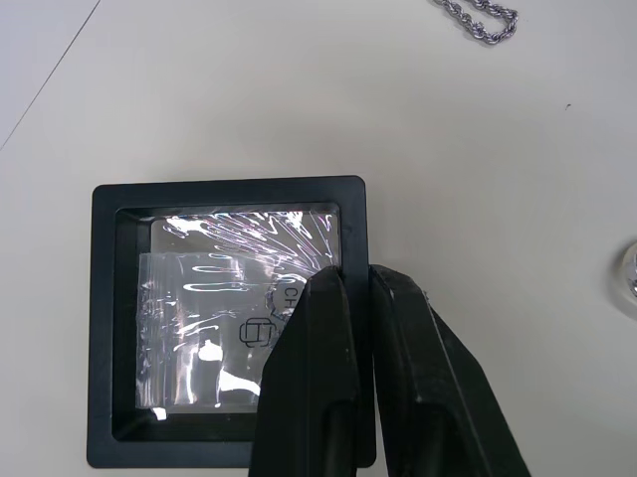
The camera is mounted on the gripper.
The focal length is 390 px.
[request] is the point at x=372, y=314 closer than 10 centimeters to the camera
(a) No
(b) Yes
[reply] b
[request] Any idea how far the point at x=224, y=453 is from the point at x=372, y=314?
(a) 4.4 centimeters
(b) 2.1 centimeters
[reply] a
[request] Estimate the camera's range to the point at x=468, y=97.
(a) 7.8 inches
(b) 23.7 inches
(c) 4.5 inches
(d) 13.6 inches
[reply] c
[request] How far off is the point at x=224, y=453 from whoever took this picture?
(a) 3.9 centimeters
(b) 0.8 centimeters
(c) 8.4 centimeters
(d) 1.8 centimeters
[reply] c
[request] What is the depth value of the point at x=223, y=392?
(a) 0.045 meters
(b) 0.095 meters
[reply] b
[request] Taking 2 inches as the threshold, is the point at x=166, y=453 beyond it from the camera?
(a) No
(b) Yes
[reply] b
